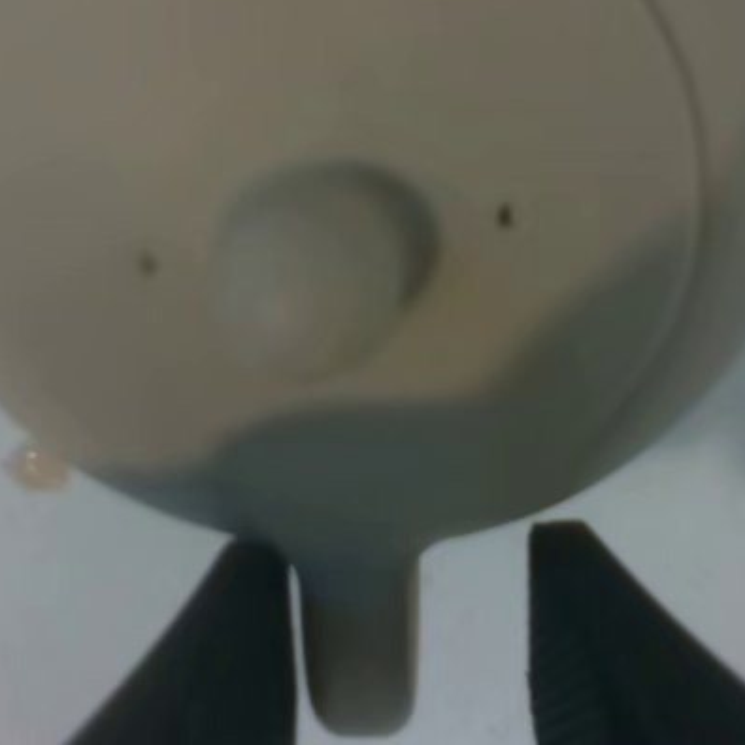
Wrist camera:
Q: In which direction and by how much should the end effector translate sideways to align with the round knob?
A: Left by 6 mm.
